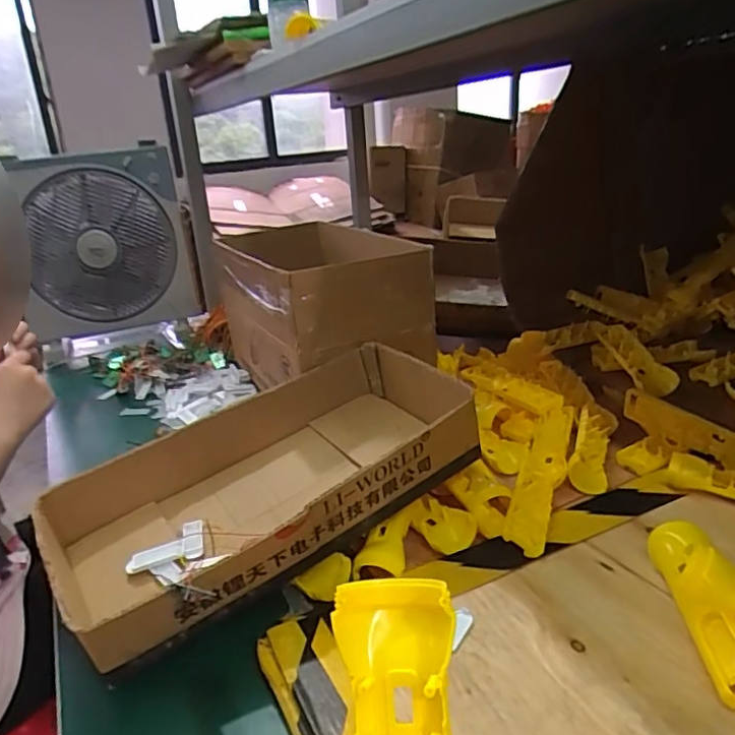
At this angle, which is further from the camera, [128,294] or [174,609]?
[128,294]

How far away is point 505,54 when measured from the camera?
3.452 feet

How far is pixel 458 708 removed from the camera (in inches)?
16.98

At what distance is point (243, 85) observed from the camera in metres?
1.061

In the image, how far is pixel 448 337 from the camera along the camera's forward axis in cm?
116.3

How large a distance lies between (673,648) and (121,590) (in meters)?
0.496

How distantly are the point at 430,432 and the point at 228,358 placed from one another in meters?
0.668

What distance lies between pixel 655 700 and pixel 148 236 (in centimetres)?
119.6

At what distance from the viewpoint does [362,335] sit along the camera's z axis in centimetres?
76.8

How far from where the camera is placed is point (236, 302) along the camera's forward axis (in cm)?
92.9

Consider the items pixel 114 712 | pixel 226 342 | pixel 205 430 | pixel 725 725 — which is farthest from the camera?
pixel 226 342

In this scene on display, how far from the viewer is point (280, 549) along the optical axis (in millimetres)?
505

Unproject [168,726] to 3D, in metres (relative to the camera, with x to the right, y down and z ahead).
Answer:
(-0.151, 0.272, 0.440)

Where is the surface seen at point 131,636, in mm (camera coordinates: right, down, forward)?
(-184, 210, 453)

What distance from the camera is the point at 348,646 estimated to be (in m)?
0.255

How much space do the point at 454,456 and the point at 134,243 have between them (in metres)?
0.948

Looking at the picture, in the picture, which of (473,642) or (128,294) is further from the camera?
(128,294)

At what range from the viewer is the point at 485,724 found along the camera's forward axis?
0.417 metres

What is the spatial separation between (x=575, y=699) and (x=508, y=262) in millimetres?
752

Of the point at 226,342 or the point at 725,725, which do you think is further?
the point at 226,342

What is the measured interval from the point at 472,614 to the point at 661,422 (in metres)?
0.405

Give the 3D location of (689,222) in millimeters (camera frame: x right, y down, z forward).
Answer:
(633, -285, 1202)

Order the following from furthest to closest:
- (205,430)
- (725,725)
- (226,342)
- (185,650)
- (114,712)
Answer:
(226,342) > (205,430) > (185,650) > (114,712) > (725,725)
